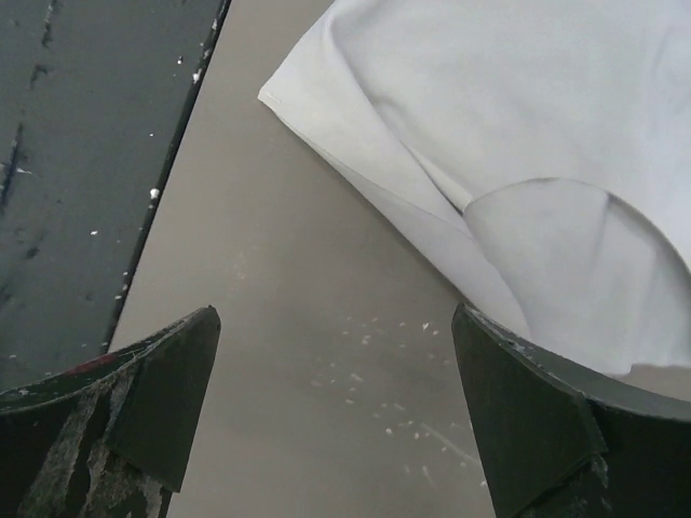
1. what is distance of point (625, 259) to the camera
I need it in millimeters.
192 mm
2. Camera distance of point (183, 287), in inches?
7.7 in
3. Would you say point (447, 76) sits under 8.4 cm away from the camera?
no
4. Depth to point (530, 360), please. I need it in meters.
0.097 m
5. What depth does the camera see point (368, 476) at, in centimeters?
21.2 cm
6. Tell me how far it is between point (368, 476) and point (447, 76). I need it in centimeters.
19.3 cm
